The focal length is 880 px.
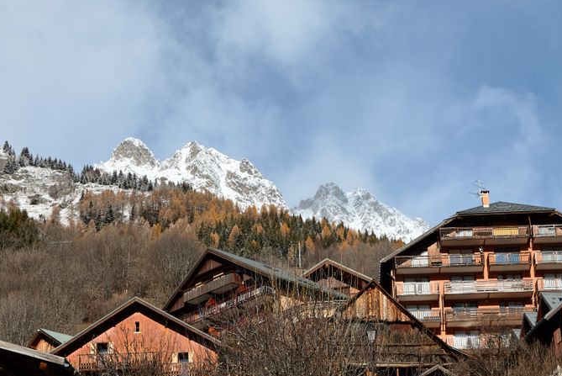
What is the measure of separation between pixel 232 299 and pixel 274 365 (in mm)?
28506

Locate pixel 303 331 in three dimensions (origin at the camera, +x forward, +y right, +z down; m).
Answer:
(22.85, 0.59, 3.75)

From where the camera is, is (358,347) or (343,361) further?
(358,347)

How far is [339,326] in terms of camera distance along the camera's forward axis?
2460 centimetres

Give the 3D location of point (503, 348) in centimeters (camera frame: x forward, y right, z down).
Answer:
(3853, 991, 715)

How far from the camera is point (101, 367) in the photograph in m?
36.4

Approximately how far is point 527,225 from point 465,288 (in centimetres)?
683

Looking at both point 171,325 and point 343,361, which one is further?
point 171,325

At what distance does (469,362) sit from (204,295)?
78.1 ft

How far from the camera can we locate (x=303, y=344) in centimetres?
2168

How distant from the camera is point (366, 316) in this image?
35610mm

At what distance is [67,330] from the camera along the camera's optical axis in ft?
249

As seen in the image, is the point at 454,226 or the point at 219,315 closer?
the point at 219,315

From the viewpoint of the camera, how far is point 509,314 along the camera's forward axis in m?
57.6

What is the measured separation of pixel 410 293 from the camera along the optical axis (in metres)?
60.4

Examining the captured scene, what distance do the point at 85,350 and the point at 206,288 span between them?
1304 cm

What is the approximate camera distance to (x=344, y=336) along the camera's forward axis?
2285cm

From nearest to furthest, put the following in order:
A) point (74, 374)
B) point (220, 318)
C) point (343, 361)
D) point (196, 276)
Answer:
point (343, 361) → point (74, 374) → point (220, 318) → point (196, 276)

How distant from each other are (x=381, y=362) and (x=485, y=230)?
26817mm

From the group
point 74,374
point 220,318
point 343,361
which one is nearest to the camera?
point 343,361

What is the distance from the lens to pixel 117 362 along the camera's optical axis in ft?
110

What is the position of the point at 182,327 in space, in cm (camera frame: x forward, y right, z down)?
(4363, -484, 689)

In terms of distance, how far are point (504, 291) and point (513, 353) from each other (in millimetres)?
22219
